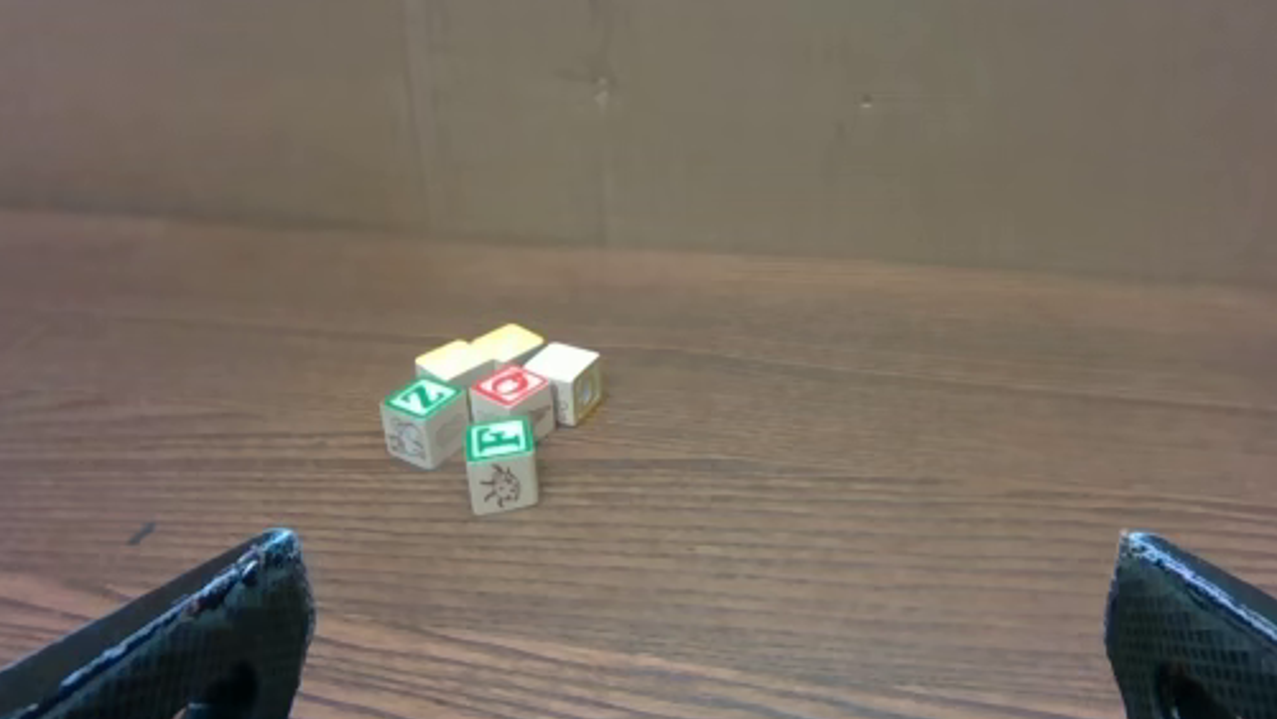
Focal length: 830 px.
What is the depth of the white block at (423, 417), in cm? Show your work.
Actual span ≈ 4.0 cm
Edge pixels: (409, 463), (435, 383)
Span in the image = √((435 - 409)² + (463 - 383)²) = 84 px
Distance from the camera = focal length · actual span / span in the image = 830 · 4.0 / 84 = 39.5 cm
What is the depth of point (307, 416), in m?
0.441
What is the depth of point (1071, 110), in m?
0.558
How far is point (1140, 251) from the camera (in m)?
0.588
